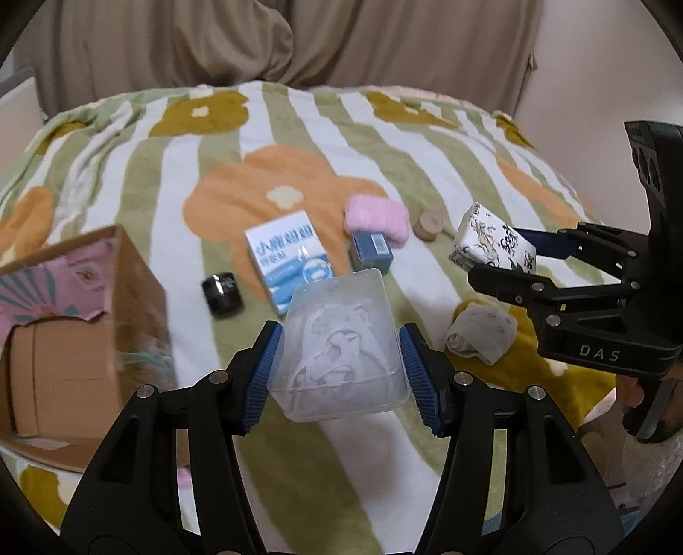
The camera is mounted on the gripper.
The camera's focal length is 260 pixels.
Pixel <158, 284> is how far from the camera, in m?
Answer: 0.203
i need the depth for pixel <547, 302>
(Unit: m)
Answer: 0.100
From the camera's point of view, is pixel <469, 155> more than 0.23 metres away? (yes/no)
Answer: Yes
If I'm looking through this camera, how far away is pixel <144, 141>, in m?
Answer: 0.367
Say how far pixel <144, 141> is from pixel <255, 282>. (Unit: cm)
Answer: 41.0
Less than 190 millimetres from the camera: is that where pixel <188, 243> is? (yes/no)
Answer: No
